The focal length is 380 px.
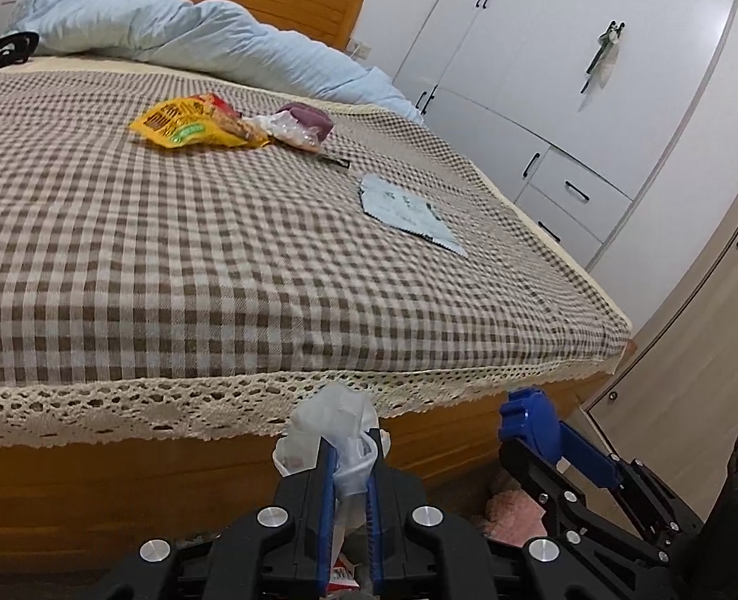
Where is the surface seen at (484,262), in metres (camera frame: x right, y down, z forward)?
(0.132, -0.045, 0.424)

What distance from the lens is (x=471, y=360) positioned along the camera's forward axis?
288 millimetres

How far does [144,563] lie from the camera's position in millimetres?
49

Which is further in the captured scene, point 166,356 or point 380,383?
point 380,383

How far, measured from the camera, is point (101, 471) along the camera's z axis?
0.528 feet

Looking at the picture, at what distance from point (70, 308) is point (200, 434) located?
90 millimetres

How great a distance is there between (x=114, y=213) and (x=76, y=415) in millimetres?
117

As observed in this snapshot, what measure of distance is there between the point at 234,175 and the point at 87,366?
0.676 ft

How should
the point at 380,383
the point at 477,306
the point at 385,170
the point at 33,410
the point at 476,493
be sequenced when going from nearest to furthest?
the point at 33,410 < the point at 380,383 < the point at 477,306 < the point at 385,170 < the point at 476,493

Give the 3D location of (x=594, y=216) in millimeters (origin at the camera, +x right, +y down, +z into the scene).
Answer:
(819, -327, 1192)

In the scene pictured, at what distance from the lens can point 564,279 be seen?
598 millimetres

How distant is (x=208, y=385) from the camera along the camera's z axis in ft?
0.555

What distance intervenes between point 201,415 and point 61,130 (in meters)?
0.296

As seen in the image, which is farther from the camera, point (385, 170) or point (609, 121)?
point (609, 121)

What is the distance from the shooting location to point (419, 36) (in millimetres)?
1979

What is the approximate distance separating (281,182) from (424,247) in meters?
0.145

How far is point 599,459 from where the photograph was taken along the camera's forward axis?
7.05 inches

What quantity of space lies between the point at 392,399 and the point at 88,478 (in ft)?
0.667

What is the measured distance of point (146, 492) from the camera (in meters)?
0.196

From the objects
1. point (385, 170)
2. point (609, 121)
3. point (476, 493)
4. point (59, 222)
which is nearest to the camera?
point (59, 222)

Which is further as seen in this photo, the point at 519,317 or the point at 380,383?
the point at 519,317

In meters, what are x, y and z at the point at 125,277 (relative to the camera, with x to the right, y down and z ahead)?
(-0.115, -0.014, 0.155)

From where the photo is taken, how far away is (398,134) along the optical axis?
0.955 meters
